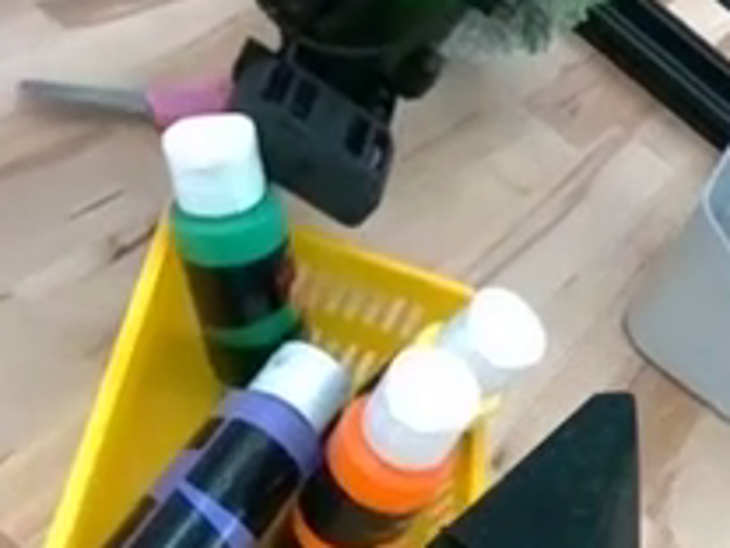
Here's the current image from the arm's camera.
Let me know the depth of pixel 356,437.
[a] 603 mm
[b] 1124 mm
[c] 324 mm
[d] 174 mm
c
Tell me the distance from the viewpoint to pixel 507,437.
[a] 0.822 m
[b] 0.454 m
b
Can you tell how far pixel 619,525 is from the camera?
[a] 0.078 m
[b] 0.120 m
a
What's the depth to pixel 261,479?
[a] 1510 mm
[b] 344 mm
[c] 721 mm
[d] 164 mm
b
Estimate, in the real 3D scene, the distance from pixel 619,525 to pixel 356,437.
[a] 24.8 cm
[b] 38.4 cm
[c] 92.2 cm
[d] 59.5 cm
a
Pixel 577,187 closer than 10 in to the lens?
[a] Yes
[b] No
b
